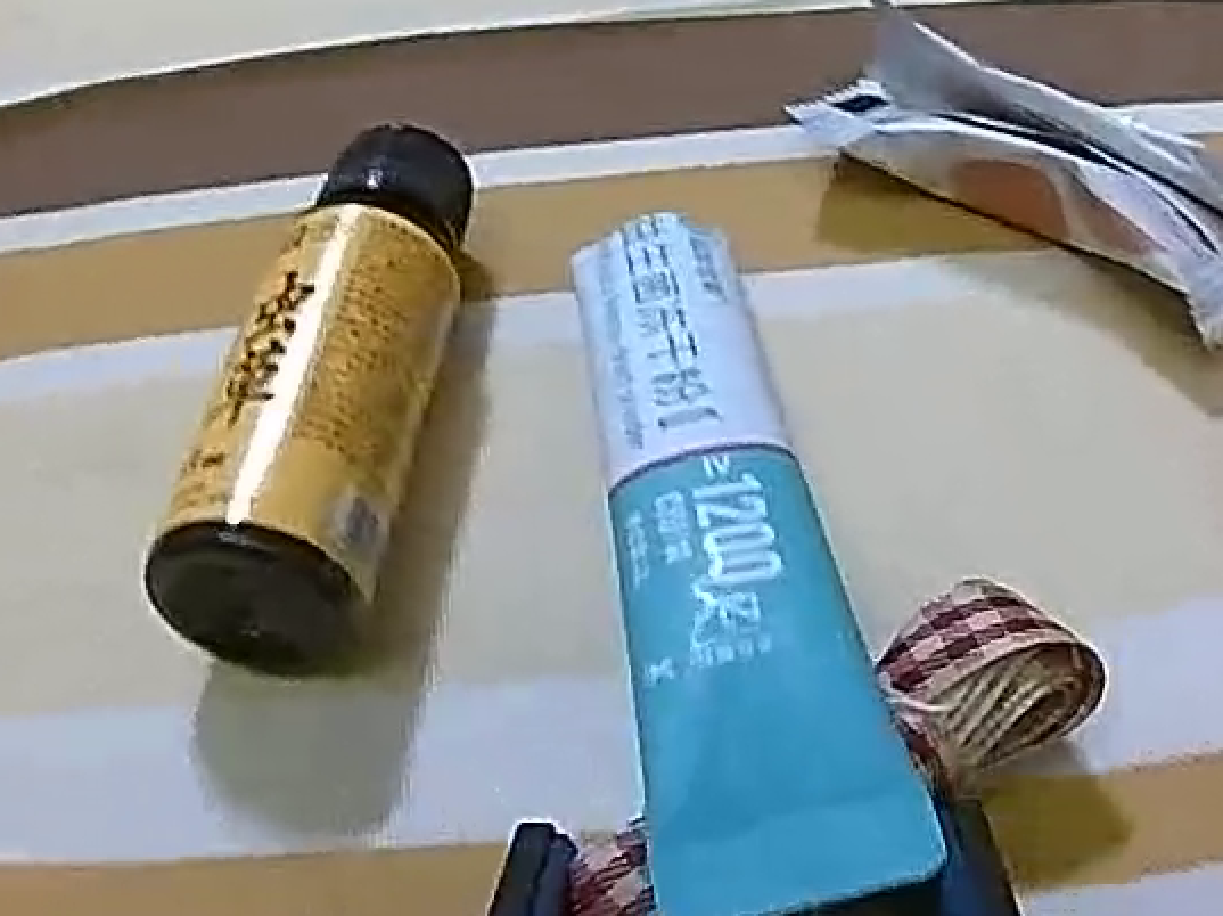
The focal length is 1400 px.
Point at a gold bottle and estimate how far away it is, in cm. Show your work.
Location: (319, 404)
Opposite edges: (222, 362), (423, 429)
Span in pixels = √((423 - 222)² + (429 - 362)²) = 212 px
Physical span ≈ 2.3 cm
Depth = focal length × physical span / span in pixels = 1400 × 2.3 / 212 = 15.2 cm
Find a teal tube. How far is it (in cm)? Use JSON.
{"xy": [729, 563], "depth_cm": 12.9}
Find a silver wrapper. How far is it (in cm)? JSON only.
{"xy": [1071, 176], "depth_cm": 17.0}
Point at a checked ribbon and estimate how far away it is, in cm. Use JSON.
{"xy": [991, 689], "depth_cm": 12.5}
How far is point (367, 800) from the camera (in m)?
0.13
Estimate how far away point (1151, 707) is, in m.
0.14
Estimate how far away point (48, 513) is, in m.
0.16
